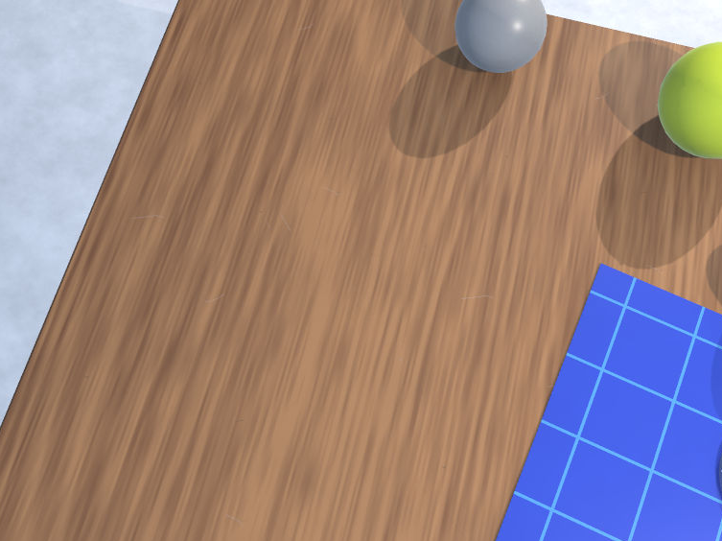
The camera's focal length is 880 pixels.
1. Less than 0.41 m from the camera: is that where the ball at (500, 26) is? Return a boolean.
false
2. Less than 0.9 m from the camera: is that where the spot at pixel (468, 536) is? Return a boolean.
true
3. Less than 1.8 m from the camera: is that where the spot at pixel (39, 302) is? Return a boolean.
true
